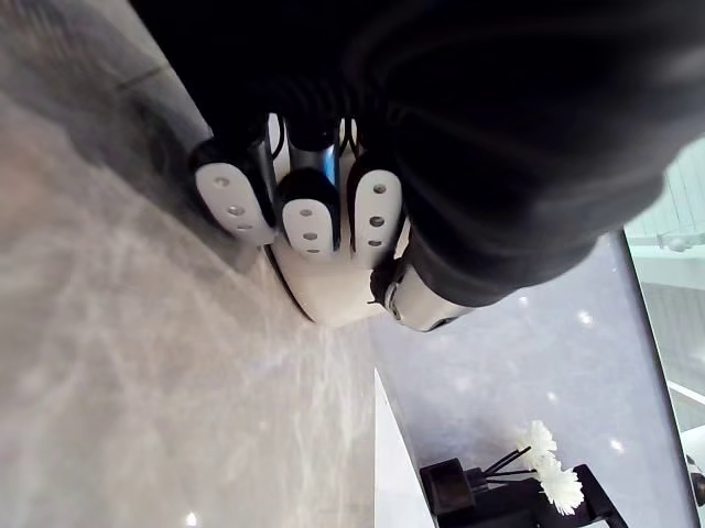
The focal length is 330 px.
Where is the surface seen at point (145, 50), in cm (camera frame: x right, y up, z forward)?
(-4.9, 5.1, 7.5)

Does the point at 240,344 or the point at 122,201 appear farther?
the point at 240,344

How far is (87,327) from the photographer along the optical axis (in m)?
0.040

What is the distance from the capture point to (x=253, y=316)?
3.56 inches

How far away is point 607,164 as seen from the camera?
0.138 ft

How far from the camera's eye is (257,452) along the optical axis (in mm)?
70

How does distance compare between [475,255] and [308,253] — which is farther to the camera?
[308,253]

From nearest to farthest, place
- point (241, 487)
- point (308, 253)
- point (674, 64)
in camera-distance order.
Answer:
point (674, 64) → point (241, 487) → point (308, 253)

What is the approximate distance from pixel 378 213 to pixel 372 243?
13mm

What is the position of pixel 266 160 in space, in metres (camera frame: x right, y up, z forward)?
(-0.024, 0.029, 0.083)

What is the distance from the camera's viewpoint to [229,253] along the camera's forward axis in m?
0.087

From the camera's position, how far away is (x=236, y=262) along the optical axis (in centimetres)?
9.0

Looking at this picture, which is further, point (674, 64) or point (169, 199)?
point (169, 199)

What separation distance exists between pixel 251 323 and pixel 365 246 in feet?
0.125

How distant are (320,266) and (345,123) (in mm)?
55

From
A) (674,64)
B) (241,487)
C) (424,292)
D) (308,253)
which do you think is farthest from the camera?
(308,253)

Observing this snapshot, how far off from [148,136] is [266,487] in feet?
0.247

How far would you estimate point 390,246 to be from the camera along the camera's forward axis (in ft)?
0.320

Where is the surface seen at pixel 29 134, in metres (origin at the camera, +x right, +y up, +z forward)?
(-0.040, 0.017, 0.040)

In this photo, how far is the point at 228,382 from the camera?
0.067m

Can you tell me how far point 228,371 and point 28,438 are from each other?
0.125 feet

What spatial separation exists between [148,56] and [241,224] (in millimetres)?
42

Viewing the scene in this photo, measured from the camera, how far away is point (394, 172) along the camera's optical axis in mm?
74
